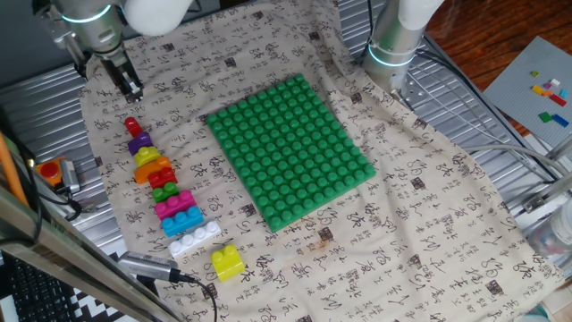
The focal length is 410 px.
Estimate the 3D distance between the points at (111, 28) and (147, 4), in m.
0.188
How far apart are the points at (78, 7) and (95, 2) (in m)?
0.030
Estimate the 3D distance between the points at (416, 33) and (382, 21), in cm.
8.7
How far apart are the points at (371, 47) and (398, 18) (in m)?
0.145
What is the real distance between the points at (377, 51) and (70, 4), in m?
0.702
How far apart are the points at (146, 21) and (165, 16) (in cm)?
3.3
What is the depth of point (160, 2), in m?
0.658
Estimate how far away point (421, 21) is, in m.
0.947
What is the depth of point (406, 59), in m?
1.064
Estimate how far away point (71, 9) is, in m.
0.724
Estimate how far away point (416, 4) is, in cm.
88.6
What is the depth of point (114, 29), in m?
0.807
